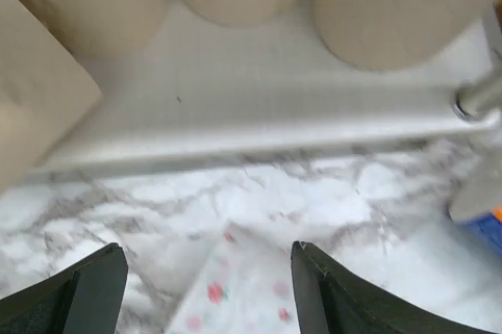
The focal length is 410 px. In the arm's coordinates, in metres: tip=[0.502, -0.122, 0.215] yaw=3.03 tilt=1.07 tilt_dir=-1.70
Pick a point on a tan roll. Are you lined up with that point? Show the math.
Tan roll: pixel (393, 3)
Spot straight below the gripper: (209, 262)
Offset right in the picture ~ 0.104 m
Offset up in the picture ~ 0.142 m
Picture right, in the arm's axes = (cos(yaw), sin(yaw)) = (cos(3.03), sin(3.03)) = (-0.994, 0.111)
Picture up, in the arm's axes = (-sin(yaw), cos(yaw)) = (-0.111, -0.994)
Move = offset right * picture right + offset up * picture up = 0.104 * (-0.994, 0.111) + 0.142 * (-0.111, -0.994) = (-0.119, -0.130) m
Goal = tip + move = (0.502, -0.122) + (-0.119, -0.130) = (0.383, -0.252) m
Distance to move = sqrt((-0.119)**2 + (-0.130)**2) = 0.176 m
Lined up (within 0.02 m)? 0.176 >= 0.02, so no
